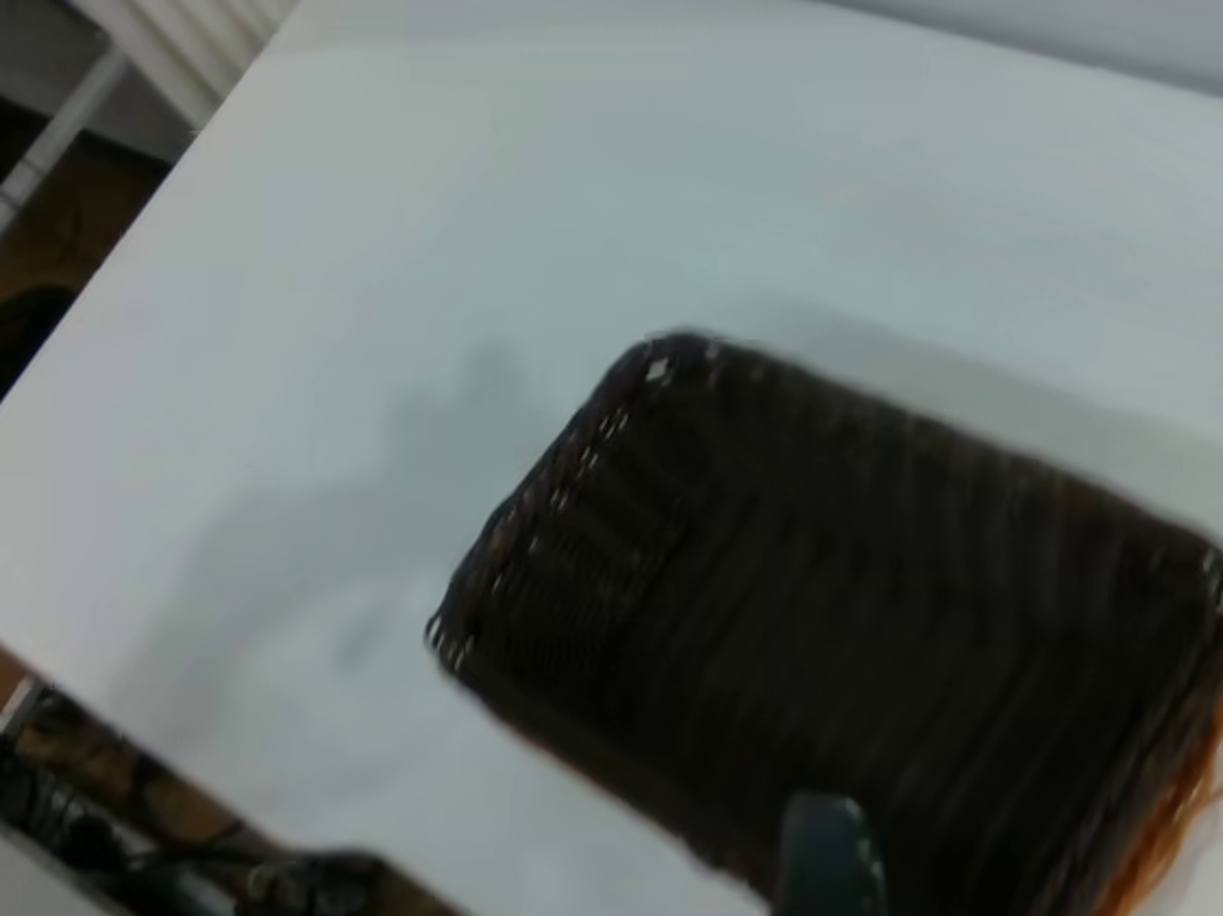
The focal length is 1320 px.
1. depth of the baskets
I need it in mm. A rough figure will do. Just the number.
640
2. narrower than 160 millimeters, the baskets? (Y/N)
N
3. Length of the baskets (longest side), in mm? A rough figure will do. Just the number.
323
